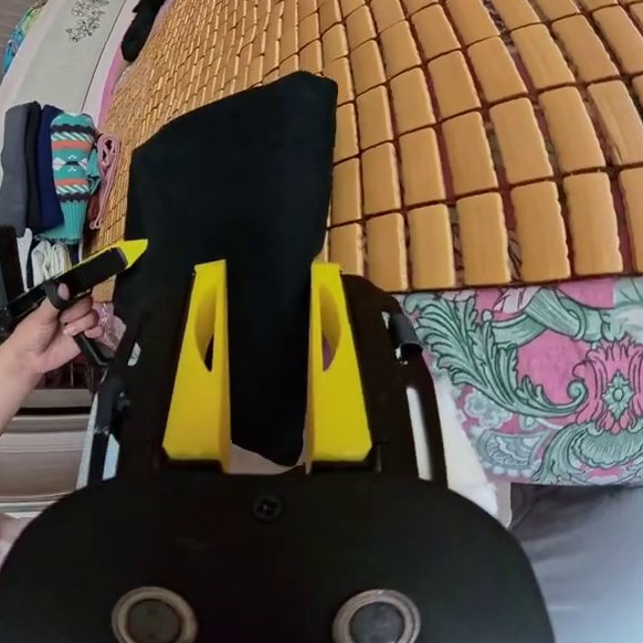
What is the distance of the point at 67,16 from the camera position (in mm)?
625

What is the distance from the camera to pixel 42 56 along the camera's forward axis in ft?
2.055

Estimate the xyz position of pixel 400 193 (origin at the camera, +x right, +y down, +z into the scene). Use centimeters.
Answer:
(4.0, -6.1, 14.2)

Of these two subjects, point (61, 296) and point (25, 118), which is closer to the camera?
point (61, 296)

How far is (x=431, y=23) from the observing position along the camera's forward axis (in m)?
0.114

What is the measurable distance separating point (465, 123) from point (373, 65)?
0.073 metres

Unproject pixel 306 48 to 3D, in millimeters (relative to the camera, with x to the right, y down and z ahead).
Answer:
(-3, -206, 177)

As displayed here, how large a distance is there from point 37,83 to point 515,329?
5.459ft

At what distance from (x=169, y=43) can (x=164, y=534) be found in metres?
0.748

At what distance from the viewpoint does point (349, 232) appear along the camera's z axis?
0.163m

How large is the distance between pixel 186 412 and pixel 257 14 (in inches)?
15.86

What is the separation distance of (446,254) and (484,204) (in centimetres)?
2.7

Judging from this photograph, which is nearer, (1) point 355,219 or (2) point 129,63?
(1) point 355,219

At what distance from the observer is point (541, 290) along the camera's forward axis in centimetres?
10.8

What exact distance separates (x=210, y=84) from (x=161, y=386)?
37.6 centimetres

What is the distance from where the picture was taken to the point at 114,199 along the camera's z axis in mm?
517

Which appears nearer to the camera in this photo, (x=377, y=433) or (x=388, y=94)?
(x=377, y=433)

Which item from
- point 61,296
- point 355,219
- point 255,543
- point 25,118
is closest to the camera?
point 255,543

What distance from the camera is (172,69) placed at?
373 millimetres

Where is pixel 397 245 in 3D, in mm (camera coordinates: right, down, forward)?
(37, -35, 146)

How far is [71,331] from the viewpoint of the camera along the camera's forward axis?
247mm

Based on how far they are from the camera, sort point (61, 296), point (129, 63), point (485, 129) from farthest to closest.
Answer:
point (129, 63) > point (61, 296) > point (485, 129)

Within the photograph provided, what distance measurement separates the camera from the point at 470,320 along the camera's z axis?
12.9 centimetres
